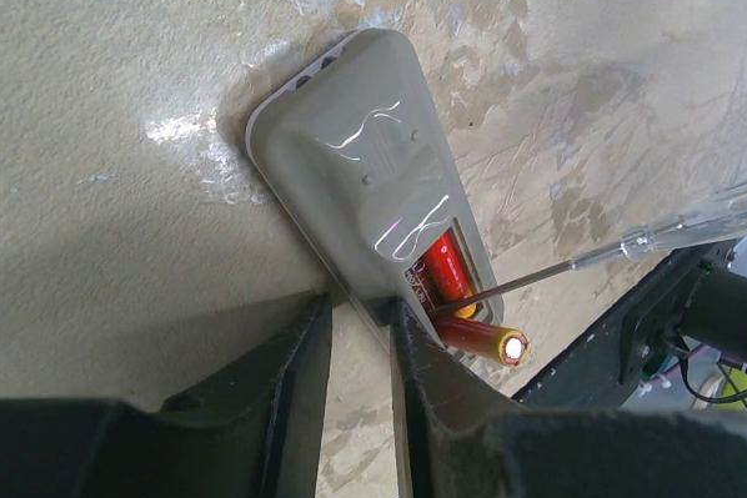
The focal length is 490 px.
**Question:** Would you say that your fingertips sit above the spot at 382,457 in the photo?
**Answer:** yes

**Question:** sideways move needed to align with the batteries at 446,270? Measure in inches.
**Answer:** 1.1 in to the right

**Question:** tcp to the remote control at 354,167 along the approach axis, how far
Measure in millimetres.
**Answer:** 8 mm

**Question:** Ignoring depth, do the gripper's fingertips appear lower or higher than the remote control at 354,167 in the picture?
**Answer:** lower

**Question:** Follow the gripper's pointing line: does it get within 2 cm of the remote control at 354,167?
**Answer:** no

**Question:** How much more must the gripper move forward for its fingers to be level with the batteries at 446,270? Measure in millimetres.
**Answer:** 14 mm

